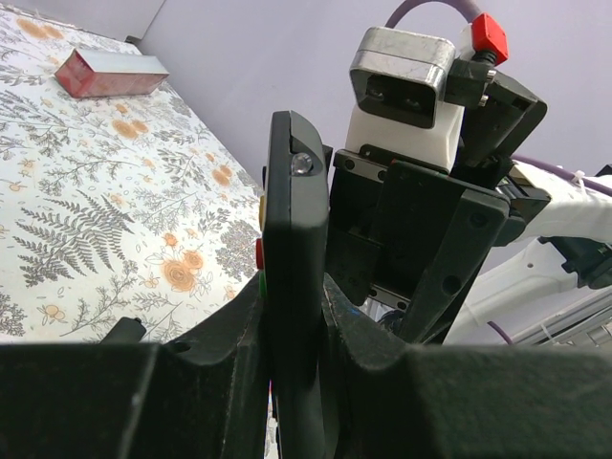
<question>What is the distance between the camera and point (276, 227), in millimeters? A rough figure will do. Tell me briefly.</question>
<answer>The estimated depth of point (276, 227) from the camera is 71 mm.</answer>
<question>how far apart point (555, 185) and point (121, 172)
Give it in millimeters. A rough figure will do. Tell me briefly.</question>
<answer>The vector from point (555, 185) to point (121, 172) has a length of 496 mm.</answer>
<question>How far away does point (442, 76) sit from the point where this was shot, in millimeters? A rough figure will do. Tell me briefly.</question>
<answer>From where the picture was taken, point (442, 76) is about 156 mm away.</answer>
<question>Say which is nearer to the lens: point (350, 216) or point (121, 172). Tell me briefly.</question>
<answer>Point (350, 216) and point (121, 172) differ in depth, and the closer of them is point (350, 216).</answer>
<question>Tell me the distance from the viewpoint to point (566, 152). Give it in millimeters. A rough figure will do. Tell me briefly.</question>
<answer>Point (566, 152) appears at a camera distance of 664 mm.</answer>
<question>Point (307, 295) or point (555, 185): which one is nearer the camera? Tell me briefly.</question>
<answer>Between point (555, 185) and point (307, 295), the nearer to the camera turns out to be point (307, 295).</answer>
